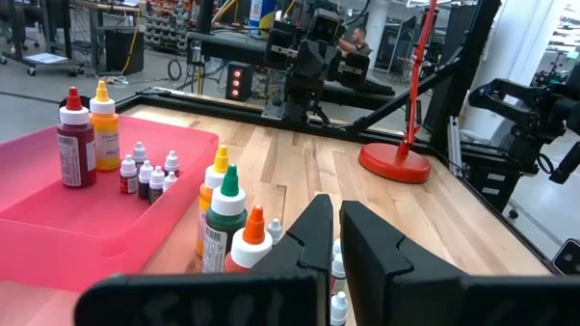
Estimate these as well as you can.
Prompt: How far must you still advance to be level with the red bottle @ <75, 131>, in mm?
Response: 255 millimeters along the approach axis.

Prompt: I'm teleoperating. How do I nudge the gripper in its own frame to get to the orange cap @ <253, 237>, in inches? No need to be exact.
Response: Using the gripper's own axes, the move from the fingertips to the orange cap @ <253, 237> is 2 inches to the left, 3 inches down and 3 inches forward.

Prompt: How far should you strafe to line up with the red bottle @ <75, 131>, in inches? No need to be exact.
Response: About 11 inches to the left.

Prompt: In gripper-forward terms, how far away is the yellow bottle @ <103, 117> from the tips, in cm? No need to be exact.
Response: 30 centimeters.

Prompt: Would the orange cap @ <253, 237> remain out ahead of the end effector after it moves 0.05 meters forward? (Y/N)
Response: Y

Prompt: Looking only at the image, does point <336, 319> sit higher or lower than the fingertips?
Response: Point <336, 319> is lower in the image.

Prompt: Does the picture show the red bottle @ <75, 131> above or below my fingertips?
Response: The red bottle @ <75, 131> appears above the fingertips in the picture.

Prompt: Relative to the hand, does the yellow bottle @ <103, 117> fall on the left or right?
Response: From what I can see, left.

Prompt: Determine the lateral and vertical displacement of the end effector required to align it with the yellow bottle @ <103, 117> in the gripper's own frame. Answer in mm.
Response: Shift 285 millimeters to the left and 37 millimeters down.

